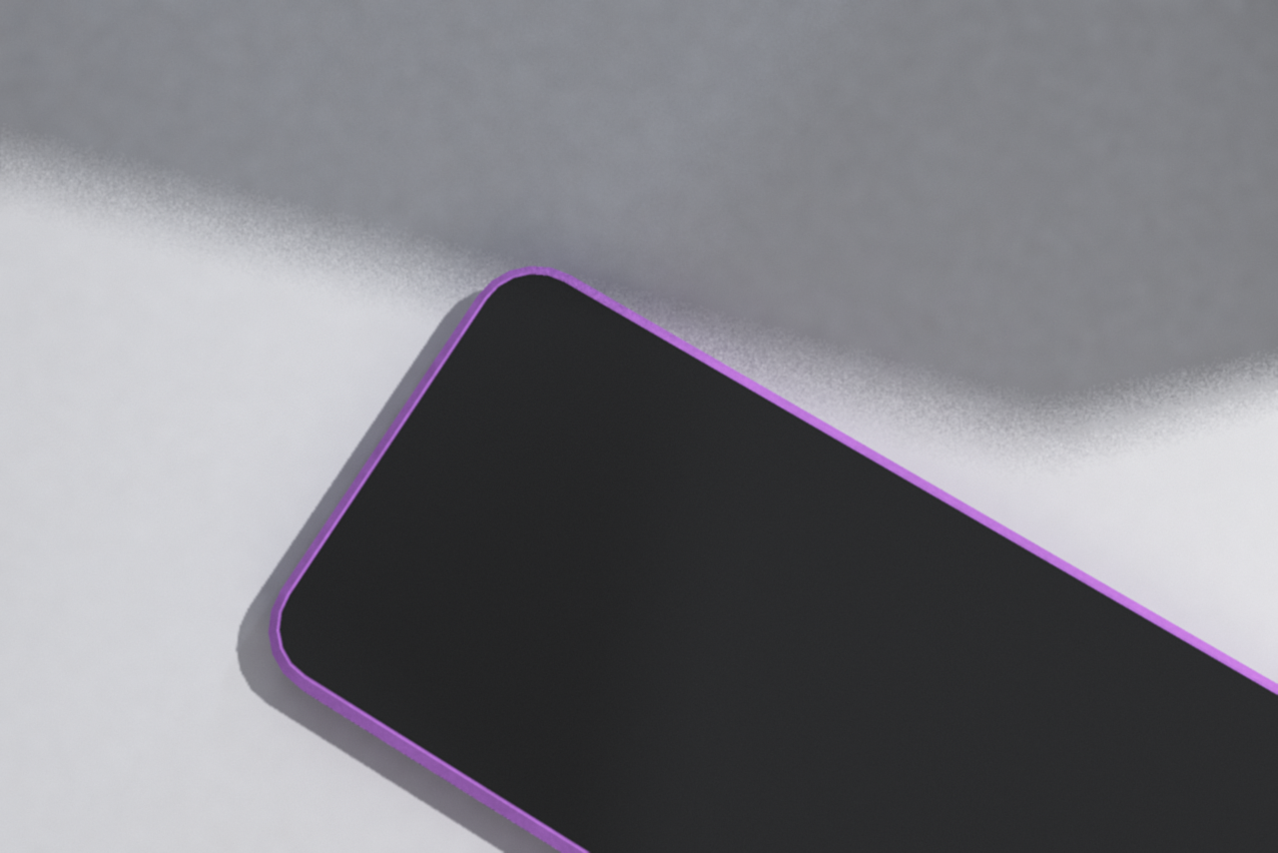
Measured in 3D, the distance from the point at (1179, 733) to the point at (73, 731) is 165 millimetres.
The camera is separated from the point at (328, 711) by 279 millimetres.
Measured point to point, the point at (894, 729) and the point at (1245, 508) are 69 millimetres apart.
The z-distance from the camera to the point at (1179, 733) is 272 millimetres.
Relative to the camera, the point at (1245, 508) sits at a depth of 290 millimetres.
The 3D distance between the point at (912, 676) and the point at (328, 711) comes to 88 millimetres.
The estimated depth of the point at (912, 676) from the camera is 274 millimetres.
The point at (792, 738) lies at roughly 271 millimetres from the camera.
